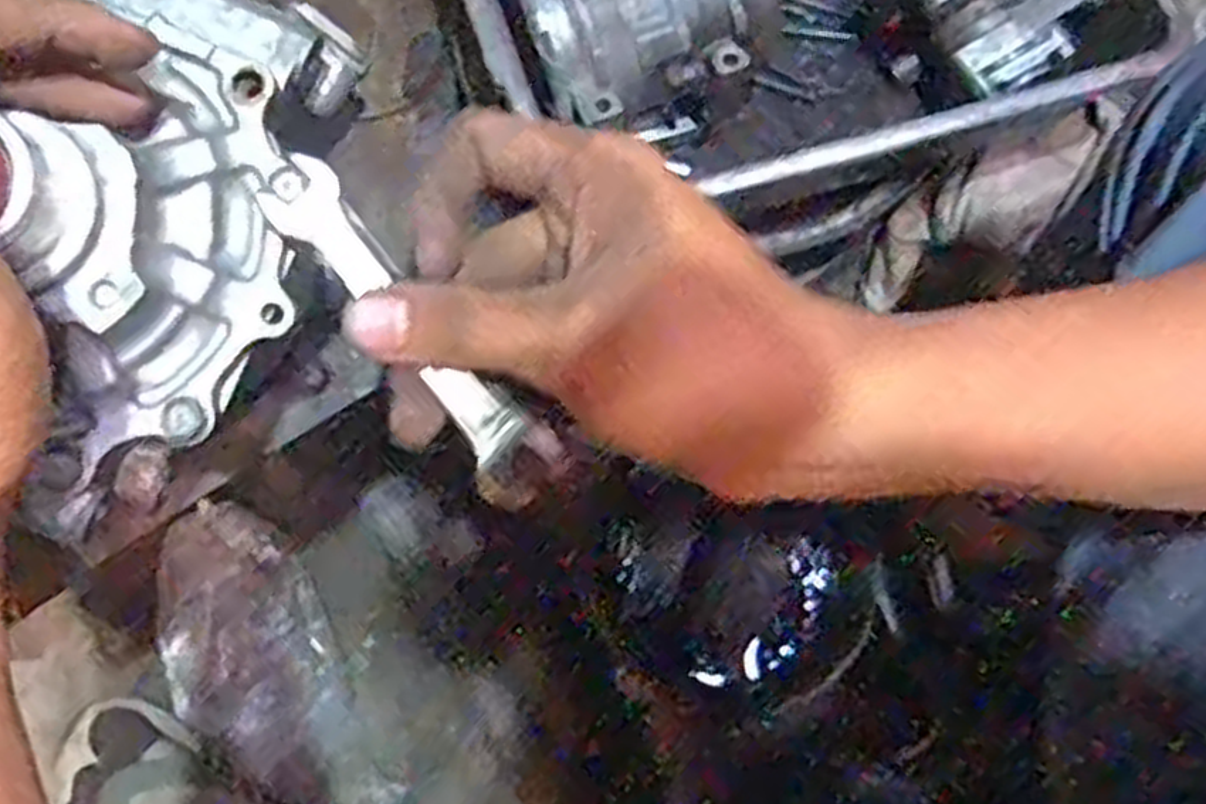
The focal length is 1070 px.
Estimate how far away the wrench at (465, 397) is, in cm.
28.2
